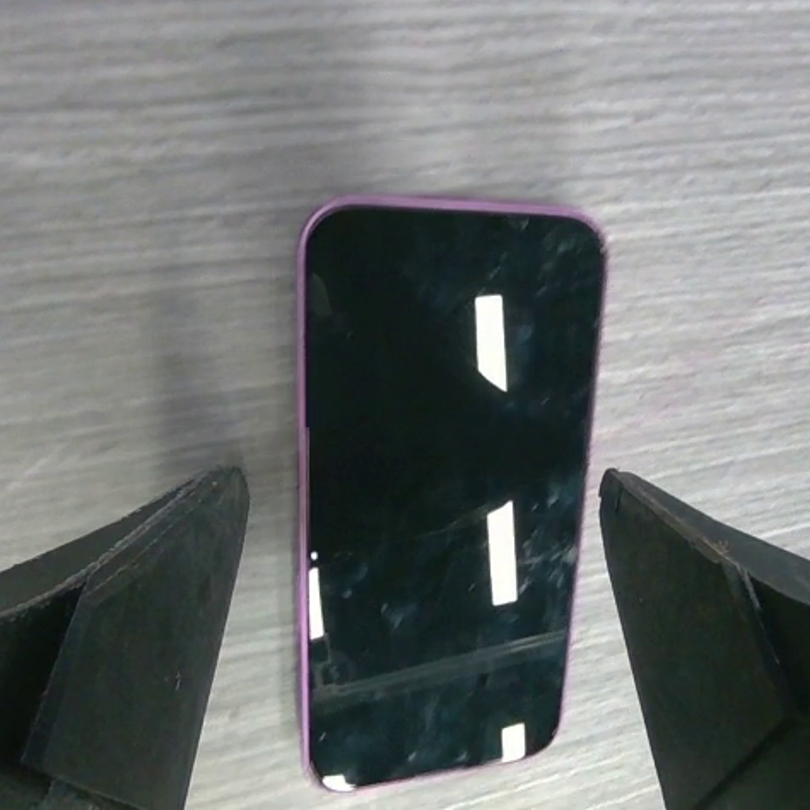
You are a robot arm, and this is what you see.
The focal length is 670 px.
**Question:** i wonder if the phone is wider than 3 centimetres
**Answer:** yes

**Question:** How far does the phone lie from the point of view of this shot?
**Answer:** roughly 14.9 centimetres

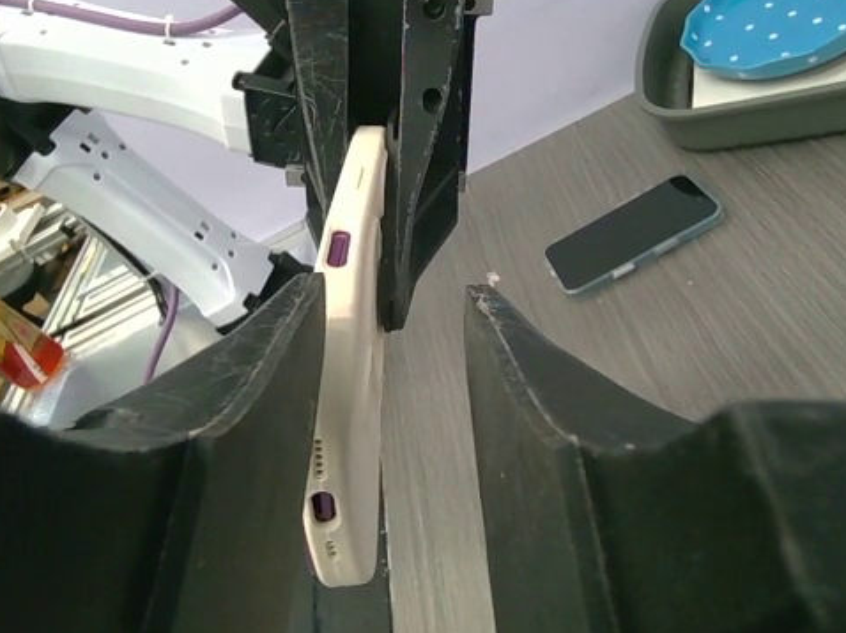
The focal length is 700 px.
**Question:** How far does the phone at (655, 223) lie from the point of view of this shot?
**Answer:** roughly 60.5 centimetres

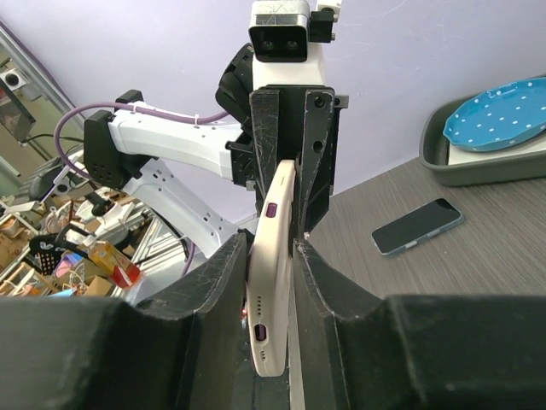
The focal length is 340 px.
**Question:** How far does the phone at (437, 217) lie from the point of view of this shot?
**Answer:** roughly 58.3 centimetres

